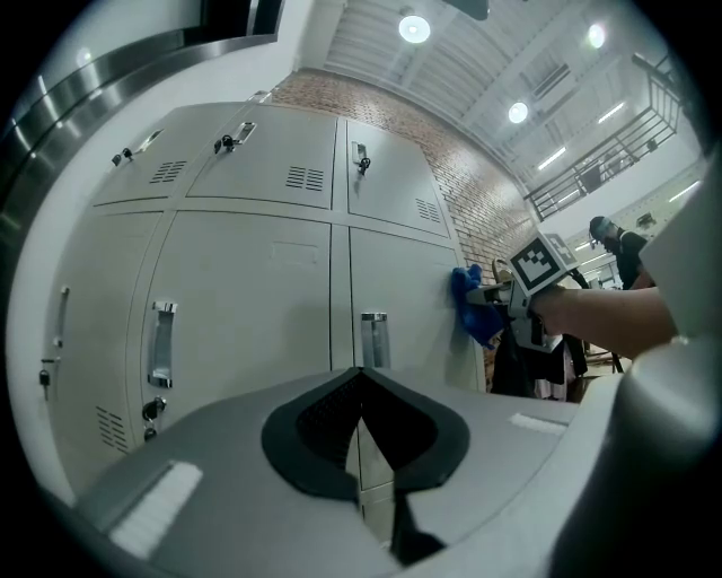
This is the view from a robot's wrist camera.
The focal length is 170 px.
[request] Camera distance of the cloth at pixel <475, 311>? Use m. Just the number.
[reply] 0.287
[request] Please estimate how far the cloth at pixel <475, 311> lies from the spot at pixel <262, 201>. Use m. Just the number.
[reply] 0.424
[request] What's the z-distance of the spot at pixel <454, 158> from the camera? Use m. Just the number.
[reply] 2.019
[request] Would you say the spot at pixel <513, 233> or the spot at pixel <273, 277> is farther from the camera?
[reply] spot at pixel <513, 233>
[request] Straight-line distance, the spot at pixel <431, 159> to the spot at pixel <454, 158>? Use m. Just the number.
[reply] 0.776
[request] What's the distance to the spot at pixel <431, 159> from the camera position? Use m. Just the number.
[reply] 1.672
